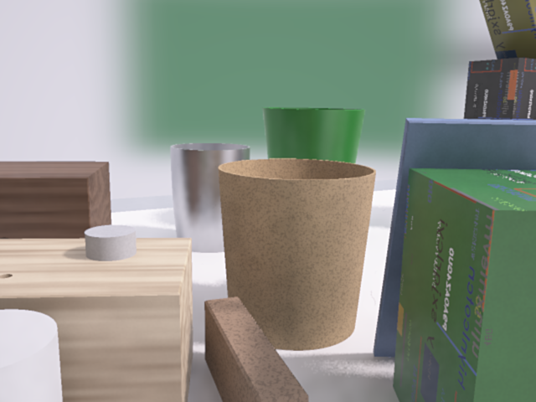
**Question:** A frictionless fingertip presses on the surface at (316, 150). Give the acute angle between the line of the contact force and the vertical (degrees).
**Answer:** 83 deg

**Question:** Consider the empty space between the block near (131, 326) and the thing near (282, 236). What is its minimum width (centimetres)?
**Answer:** 2.1 centimetres

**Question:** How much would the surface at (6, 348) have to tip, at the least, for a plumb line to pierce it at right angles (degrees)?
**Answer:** 0 deg

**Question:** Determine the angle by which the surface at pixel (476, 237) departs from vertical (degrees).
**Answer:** 0 deg

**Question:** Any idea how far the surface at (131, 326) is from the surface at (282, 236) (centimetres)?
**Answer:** 7.7 centimetres

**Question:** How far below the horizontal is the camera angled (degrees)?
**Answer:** 11 deg

